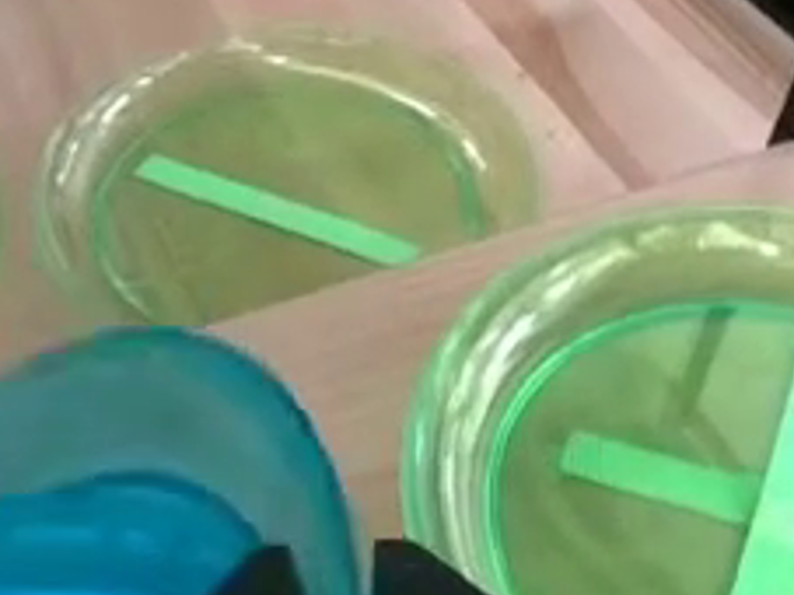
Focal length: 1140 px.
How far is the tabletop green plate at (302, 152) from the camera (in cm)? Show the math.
True size ≈ 16.3 cm
Edges: (38, 237), (493, 98)
Size in pixels = sqrt((493 - 38)^2 + (237 - 98)^2) = 476 px
Depth = focal length * true size / size in pixels = 1140 * 16.3 / 476 = 39.0 cm
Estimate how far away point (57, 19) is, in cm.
43.9
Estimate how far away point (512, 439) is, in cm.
25.0
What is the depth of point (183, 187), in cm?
37.3
